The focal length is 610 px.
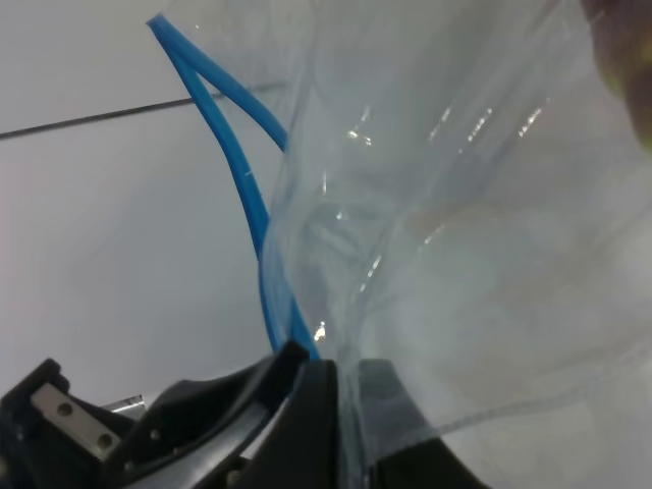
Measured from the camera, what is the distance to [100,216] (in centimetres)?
80.0

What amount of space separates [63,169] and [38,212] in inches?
2.50

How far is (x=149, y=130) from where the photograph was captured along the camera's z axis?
0.785m

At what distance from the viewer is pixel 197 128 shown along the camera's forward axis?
79.2cm

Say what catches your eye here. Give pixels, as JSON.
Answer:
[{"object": "strip", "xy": [241, 173]}]

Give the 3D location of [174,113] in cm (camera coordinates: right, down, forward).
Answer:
(-19.0, -17.2, 78.5)

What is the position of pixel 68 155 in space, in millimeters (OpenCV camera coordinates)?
(-321, -117, 778)

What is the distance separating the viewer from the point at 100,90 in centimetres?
75.8

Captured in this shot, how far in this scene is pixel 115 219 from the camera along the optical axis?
805 millimetres

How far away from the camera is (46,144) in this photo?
77.0 centimetres

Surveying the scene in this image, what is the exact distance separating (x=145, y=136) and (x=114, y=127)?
0.123ft

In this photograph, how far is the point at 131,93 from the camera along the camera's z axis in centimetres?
76.7

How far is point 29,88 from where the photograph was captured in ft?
2.427

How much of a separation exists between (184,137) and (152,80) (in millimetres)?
77

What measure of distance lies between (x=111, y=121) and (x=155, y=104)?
58mm
